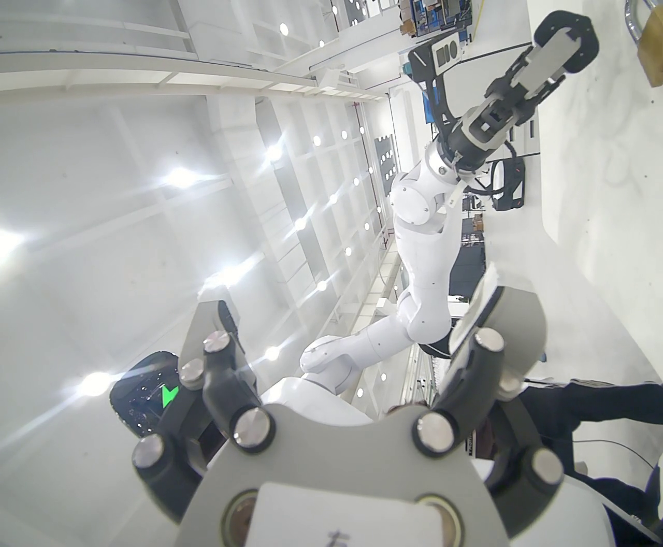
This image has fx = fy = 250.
How far does the camera sit from pixel <307, 11>? Report lengths in cm.
567.0
Check whether pixel <289, 420> lies at a greater depth than pixel <583, 124>. (yes/no)
No.
What is the Euclidean distance between pixel <455, 178> and pixel <289, 420>? Report lengths in cm.
37.1
Which lies at the greater depth: pixel <105, 227> or pixel <455, 178>?
pixel <105, 227>
Estimate how far pixel <423, 409> lies from pixel <583, 124> in the physical scene. Report lengths in cm.
51.0
Tell me how far into the scene pixel <423, 409> sits, measured from the camera. Report lengths in cm.
6.8
